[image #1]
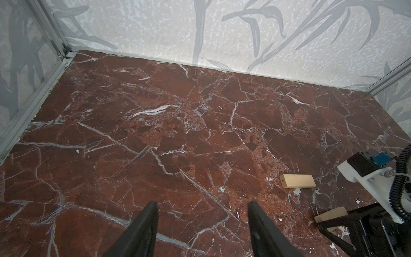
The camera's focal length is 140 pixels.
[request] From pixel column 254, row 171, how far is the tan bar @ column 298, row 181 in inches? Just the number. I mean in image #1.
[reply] 3.7
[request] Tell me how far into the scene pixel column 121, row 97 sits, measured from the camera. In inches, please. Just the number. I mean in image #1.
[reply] 13.8
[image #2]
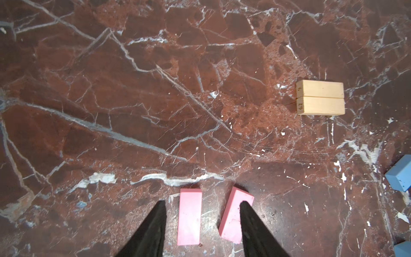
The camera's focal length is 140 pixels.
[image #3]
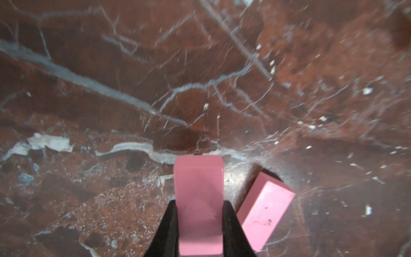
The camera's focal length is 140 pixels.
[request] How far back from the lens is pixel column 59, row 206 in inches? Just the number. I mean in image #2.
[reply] 7.0
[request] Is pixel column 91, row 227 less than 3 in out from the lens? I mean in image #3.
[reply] No.
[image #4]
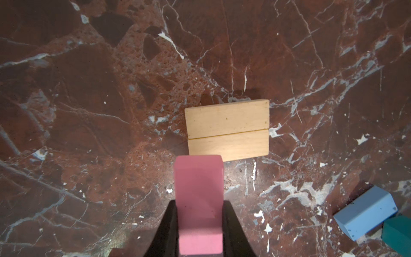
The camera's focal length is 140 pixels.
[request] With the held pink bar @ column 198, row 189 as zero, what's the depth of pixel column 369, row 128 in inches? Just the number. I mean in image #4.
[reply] 3.0
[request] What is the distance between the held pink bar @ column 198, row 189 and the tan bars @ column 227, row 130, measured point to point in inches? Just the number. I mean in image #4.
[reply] 2.4
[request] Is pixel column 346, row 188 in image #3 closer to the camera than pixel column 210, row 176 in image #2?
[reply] Yes.
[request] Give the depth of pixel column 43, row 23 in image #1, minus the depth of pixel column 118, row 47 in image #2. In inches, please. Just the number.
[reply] 6.2
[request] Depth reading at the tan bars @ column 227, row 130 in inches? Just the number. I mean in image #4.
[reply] 5.1
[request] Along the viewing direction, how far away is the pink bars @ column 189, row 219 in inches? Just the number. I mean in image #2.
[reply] 7.3
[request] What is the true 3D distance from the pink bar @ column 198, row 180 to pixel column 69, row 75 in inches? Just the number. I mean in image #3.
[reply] 4.7
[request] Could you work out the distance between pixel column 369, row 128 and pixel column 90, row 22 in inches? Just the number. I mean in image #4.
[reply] 11.3
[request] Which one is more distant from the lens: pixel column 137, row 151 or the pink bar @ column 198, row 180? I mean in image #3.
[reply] pixel column 137, row 151
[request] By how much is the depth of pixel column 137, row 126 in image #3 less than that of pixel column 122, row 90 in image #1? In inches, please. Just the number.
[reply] 9.6
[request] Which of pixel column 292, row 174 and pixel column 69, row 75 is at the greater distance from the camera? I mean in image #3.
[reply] pixel column 292, row 174
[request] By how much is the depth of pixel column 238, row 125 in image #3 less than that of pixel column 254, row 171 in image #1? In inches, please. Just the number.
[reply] 7.8
